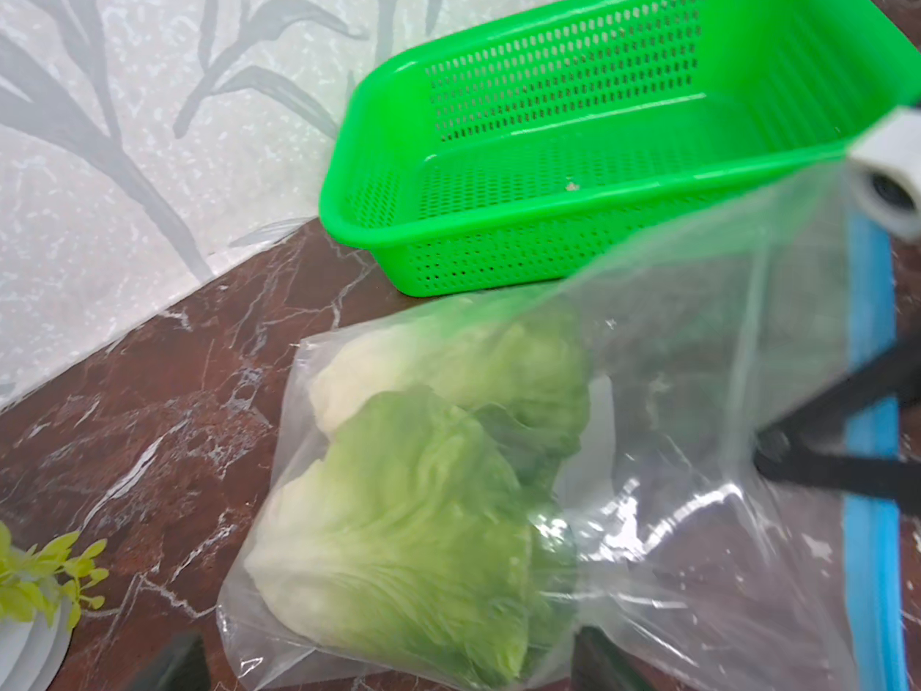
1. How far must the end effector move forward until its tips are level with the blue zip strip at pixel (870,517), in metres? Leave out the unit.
0.049
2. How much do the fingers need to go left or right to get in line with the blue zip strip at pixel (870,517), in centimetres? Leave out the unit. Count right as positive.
+14.1
